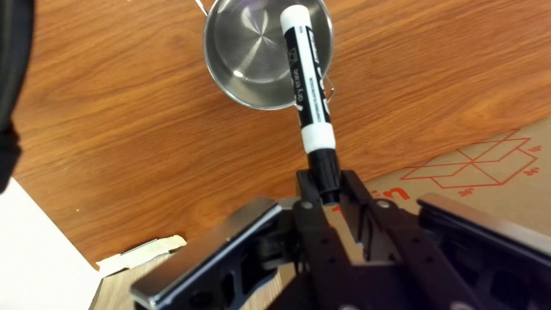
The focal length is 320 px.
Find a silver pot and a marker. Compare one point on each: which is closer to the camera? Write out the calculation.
Silver pot: pixel (243, 40), depth ≈ 28.5 cm
Marker: pixel (316, 127), depth ≈ 16.9 cm
Comparison: 16.9 < 28.5
Closer: marker
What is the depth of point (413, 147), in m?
0.36
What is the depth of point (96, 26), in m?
0.27
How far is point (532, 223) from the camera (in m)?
0.28
